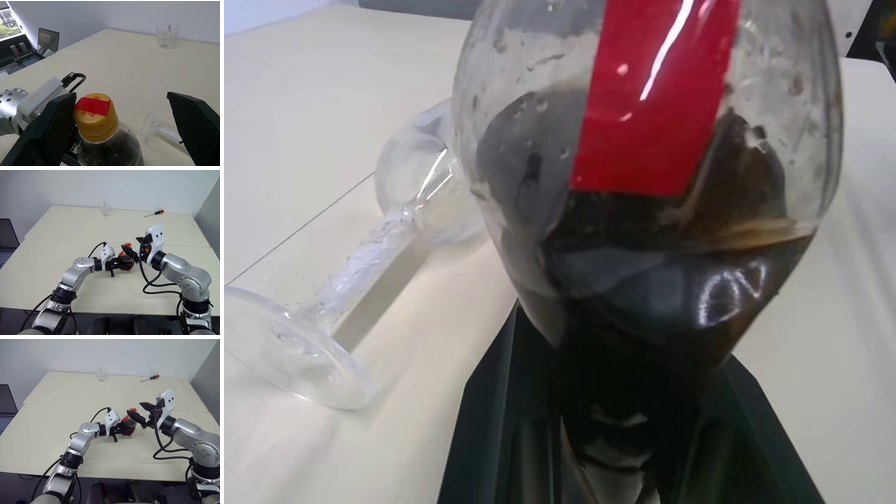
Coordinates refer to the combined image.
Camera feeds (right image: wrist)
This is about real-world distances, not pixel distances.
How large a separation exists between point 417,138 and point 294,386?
13.0cm

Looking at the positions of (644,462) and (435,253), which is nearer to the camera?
(644,462)

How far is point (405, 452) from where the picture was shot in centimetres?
15.8

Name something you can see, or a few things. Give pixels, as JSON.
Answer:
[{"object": "wine glass", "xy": [381, 263]}, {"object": "red label strip", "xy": [655, 94]}]

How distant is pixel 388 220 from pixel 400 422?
0.308 ft

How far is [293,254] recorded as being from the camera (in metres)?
0.24

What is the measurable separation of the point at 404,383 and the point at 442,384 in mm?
16

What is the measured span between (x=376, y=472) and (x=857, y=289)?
0.25 m

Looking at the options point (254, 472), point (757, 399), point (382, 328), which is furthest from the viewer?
point (382, 328)

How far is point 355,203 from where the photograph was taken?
272 mm

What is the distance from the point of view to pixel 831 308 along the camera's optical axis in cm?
21.2

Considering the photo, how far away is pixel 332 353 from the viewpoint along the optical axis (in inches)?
5.44

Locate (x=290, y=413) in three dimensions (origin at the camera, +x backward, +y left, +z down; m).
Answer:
(-0.168, 0.110, 0.066)

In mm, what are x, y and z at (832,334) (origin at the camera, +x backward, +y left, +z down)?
(-200, -134, 39)

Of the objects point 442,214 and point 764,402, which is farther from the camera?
point 442,214

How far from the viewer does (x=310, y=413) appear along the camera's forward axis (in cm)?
16.8

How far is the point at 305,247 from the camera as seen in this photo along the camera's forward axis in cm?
24.0

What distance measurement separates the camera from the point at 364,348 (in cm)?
19.0
